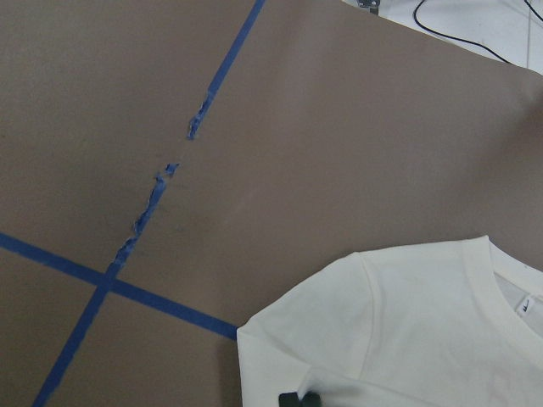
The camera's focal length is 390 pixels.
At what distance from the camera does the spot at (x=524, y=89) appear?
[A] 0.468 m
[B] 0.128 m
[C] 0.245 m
A
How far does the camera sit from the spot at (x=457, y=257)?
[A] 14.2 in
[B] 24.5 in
A
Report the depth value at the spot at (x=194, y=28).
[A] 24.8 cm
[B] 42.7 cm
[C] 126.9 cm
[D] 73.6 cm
B
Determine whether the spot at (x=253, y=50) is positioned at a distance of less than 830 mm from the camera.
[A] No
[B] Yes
B
